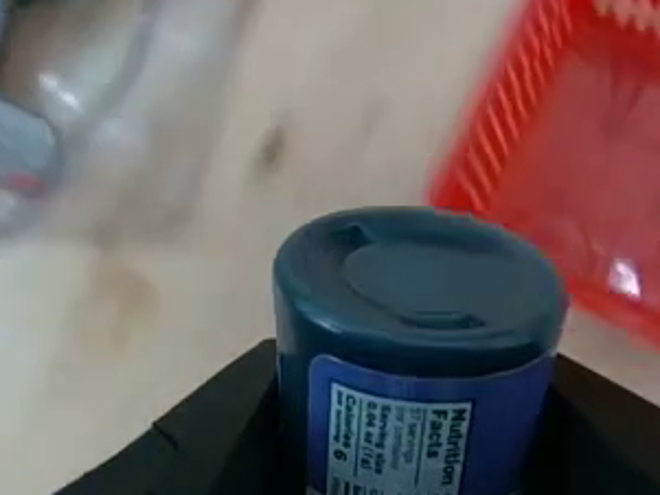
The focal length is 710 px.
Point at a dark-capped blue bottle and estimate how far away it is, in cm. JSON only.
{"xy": [411, 412], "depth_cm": 7.2}
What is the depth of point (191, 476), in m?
0.064
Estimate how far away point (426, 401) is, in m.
0.071
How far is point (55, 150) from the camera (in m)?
0.274
